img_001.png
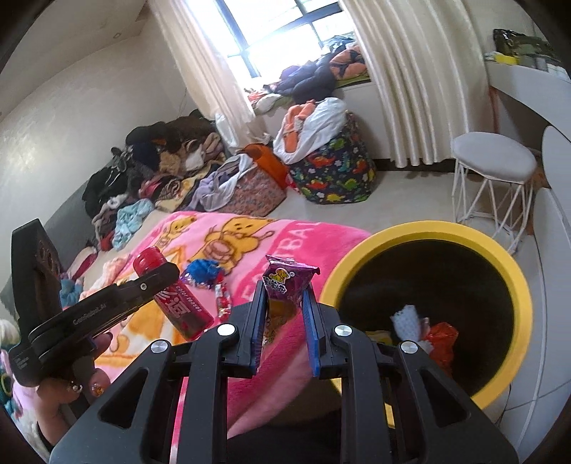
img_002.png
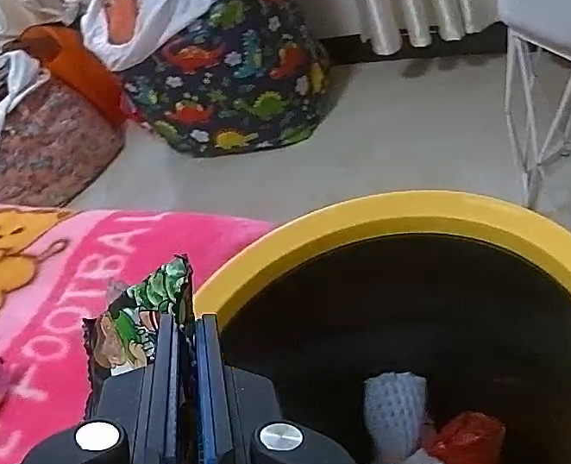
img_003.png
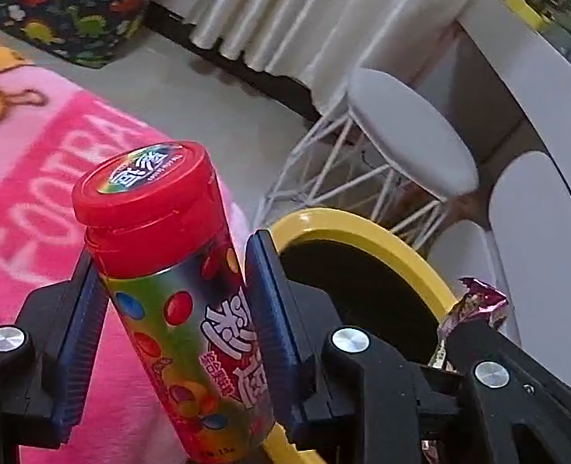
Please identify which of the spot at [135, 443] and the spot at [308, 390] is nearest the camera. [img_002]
The spot at [135, 443]
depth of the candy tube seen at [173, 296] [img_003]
About 3.9 in
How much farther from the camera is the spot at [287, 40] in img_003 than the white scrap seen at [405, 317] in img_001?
39.8 in
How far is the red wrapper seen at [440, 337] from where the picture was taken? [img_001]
About 11.1 in
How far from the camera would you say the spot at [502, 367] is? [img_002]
About 14.2 in
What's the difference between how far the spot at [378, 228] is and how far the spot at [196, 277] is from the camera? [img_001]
About 26.3 in
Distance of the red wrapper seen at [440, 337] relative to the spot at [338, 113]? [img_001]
About 42.8 in
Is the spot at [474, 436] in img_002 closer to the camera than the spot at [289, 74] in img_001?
Yes
